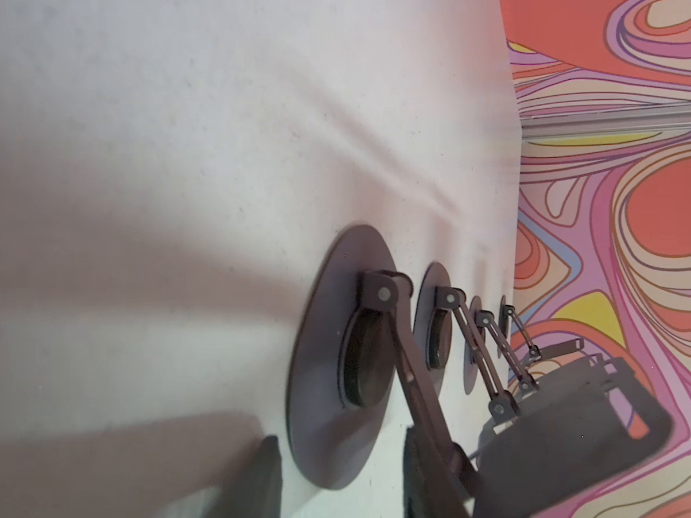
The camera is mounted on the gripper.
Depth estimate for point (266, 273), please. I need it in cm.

9.5cm

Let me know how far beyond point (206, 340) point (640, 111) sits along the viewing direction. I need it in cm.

61.8cm

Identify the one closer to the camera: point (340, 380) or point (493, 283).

Point (340, 380)

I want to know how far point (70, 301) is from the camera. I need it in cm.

5.5cm

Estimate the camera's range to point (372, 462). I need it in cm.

16.3cm

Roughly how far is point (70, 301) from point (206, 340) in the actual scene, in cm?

2.8cm

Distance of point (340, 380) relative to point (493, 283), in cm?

40.1cm

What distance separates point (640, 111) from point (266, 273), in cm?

84.9cm

